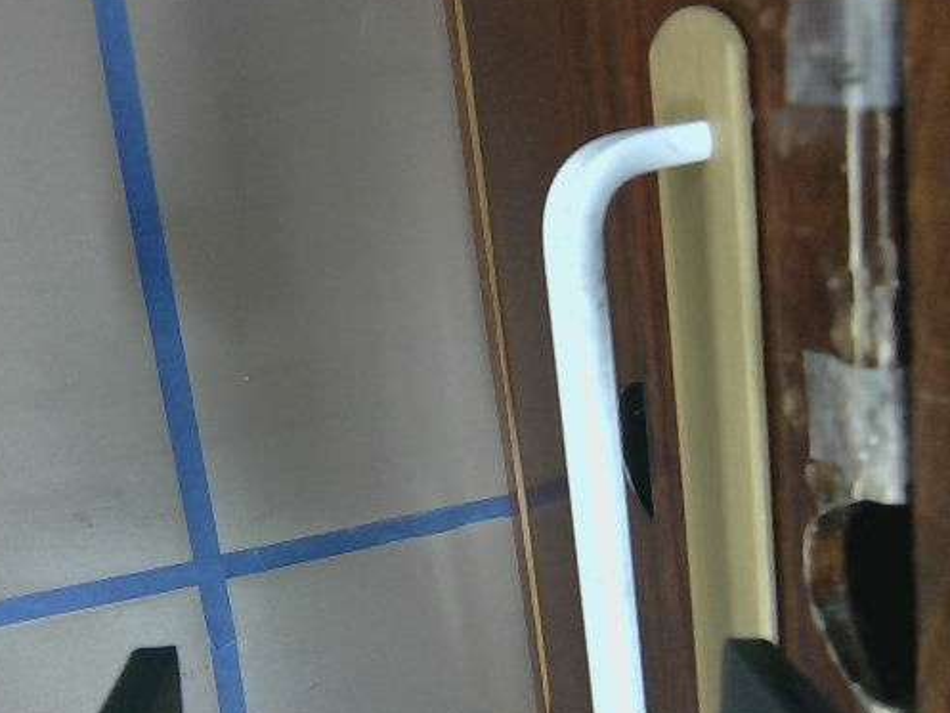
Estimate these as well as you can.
I need to point straight at the metal handle @ <610, 159>. How much left/right, how much up/down in millimetres? No need to be exact. Use a full sentence.
=> The end effector points straight at the metal handle @ <610, 159> after shifting 31 mm to the right and 91 mm up.
How far away along the pointing direction is the metal handle @ <610, 159> from the gripper fingertips in millimetres? No need to be exact. Use a full sentence.
=> In the gripper's forward direction, the gap from the tips to the metal handle @ <610, 159> measures 14 mm.
